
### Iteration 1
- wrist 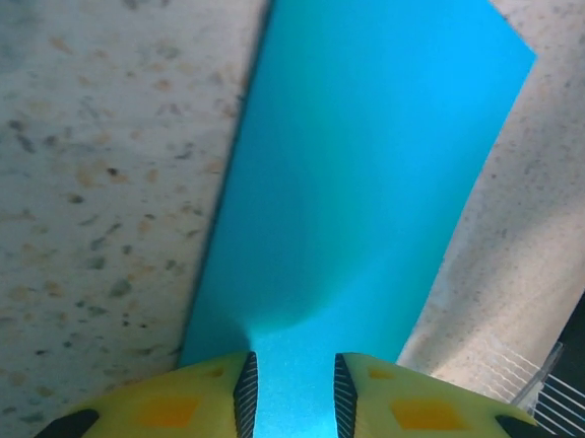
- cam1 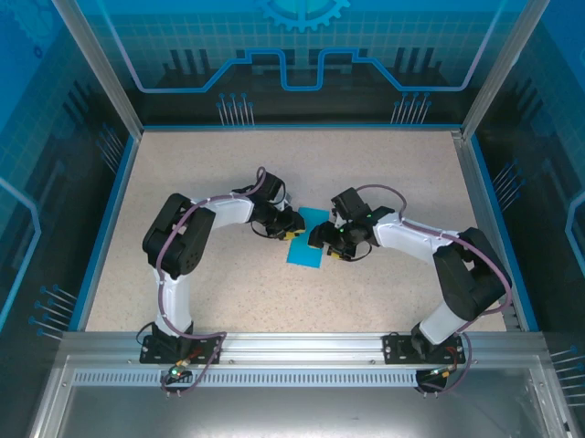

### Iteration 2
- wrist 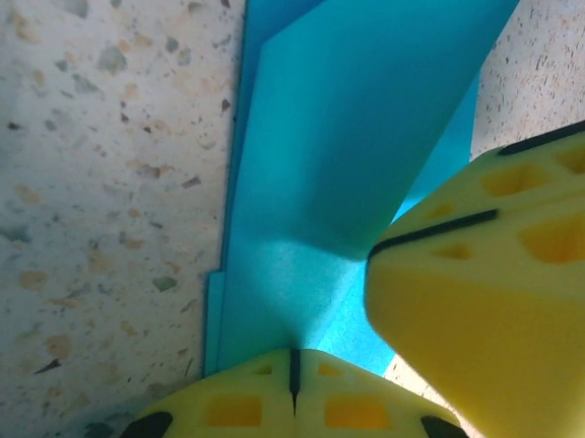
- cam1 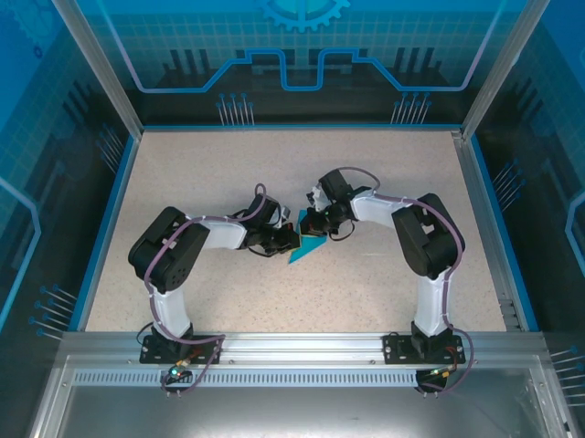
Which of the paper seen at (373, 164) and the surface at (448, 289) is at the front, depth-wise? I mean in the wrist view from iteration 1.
the paper seen at (373, 164)
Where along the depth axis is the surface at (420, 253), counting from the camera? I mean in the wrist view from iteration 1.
13.8 cm
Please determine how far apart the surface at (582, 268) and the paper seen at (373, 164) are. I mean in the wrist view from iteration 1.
42.6 cm
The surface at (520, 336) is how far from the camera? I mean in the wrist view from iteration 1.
33.8 cm
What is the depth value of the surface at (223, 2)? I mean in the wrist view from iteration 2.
6.2 cm
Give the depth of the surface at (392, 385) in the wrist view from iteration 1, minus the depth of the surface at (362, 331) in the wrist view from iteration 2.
-4.2 cm
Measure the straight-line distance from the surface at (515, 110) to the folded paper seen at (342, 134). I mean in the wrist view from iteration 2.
11.8 cm
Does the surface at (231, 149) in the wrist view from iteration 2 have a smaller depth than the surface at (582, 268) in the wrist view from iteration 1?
yes
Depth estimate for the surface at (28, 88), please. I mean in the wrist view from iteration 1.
4.7 cm
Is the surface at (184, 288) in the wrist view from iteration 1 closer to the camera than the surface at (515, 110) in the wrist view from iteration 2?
yes
